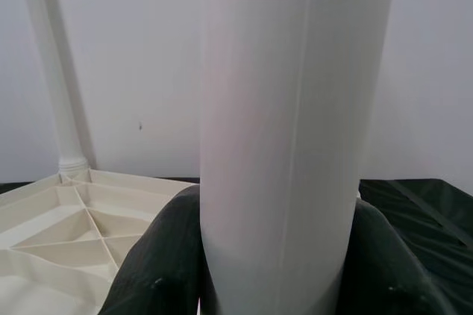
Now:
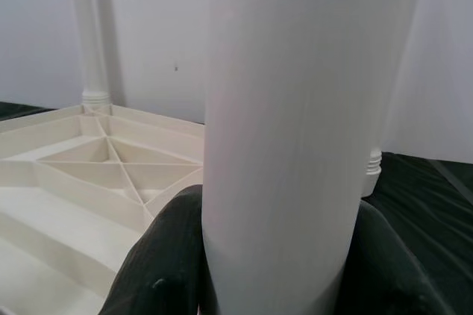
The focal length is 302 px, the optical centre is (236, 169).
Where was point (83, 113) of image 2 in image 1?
[60, 183]
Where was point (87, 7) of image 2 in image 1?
[59, 80]
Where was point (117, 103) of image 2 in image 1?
[94, 168]
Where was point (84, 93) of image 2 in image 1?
[60, 161]
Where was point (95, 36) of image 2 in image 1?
[68, 106]
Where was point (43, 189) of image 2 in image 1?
[25, 275]
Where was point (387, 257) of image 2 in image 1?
on the gripper
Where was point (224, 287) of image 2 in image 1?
moved
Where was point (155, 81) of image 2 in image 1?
[131, 143]
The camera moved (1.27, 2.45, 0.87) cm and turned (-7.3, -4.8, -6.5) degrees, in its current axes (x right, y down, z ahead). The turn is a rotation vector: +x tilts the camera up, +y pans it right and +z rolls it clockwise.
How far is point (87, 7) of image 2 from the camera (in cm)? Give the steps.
Same point in image 1: (59, 80)
Lens distortion: small
Without the rotation = (59, 80) rotated by (7.3, 4.8, 6.5) degrees = (97, 23)
Shift in y = 23 - 7 = 16 px
Pixels from centre = 23 - 169 = -146 px
Depth = (focal length * move down - pixels from centre * move ahead) / shift = (302 * 2.45 - (-146) * 0.87) / 16 = (739.9 - (-127.02)) / 16 = 866.92 / 16 = 54.2 cm
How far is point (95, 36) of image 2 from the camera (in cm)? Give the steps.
Same point in image 1: (68, 106)
Lens distortion: small
Without the rotation = (68, 106) rotated by (7.3, 4.8, 6.5) degrees = (104, 51)
Shift in y = 51 - 36 = 15 px
Pixels from centre = 51 - 169 = -118 px
Depth = (focal length * move down - pixels from centre * move ahead) / shift = (302 * 2.45 - (-118) * 0.87) / 15 = (739.9 - (-102.66)) / 15 = 842.56 / 15 = 56.2 cm
